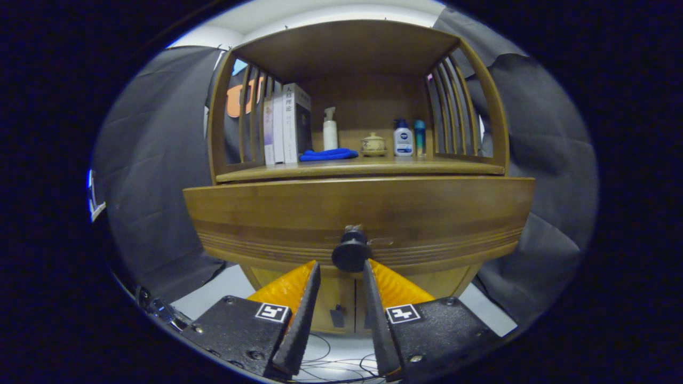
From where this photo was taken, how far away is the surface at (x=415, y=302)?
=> ~0.074 m
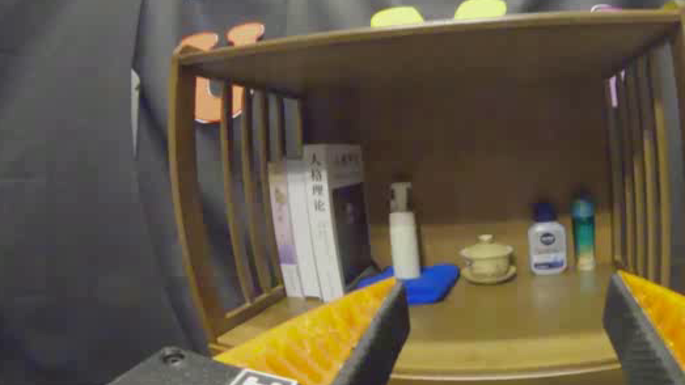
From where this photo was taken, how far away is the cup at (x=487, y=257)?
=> ~0.627 m
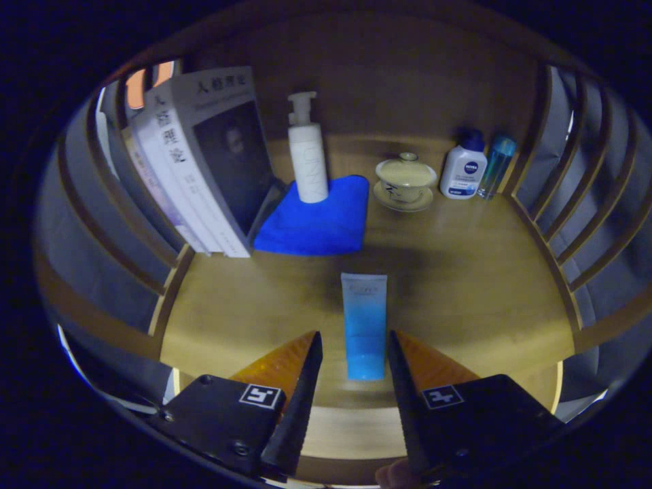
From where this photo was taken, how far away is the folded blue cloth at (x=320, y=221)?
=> ~0.279 m
